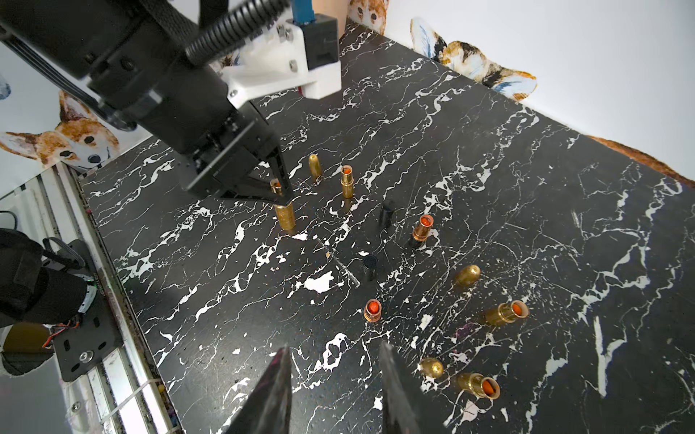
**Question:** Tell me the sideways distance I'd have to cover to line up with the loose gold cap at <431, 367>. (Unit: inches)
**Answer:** That's 3.9in right.

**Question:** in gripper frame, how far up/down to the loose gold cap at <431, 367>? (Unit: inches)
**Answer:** You'd move 6.3in down.

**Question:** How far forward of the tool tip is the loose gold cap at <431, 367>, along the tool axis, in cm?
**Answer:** 10.3cm along the approach axis.

